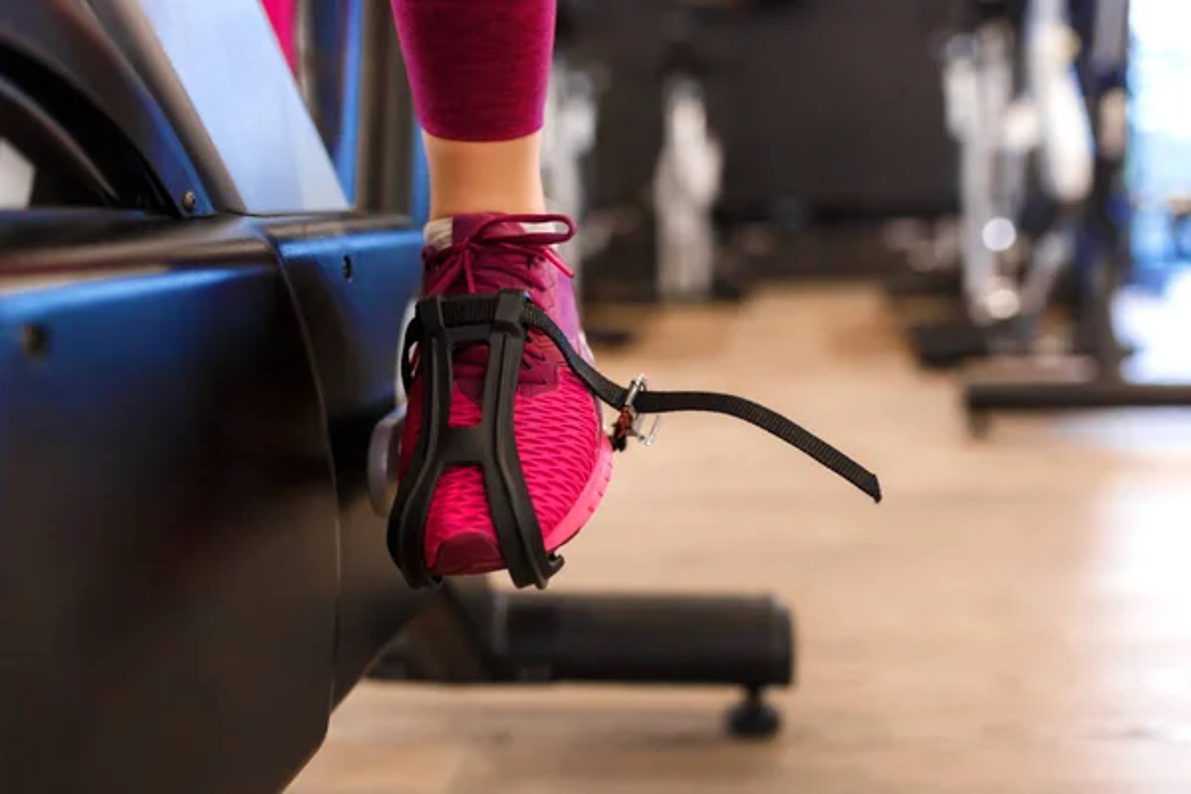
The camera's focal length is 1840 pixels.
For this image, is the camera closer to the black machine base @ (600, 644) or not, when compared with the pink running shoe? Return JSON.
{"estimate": false}
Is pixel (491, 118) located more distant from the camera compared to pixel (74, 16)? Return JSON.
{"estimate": true}
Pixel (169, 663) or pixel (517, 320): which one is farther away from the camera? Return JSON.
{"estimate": "pixel (517, 320)"}
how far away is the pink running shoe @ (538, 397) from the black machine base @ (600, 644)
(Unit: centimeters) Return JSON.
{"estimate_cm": 37.9}
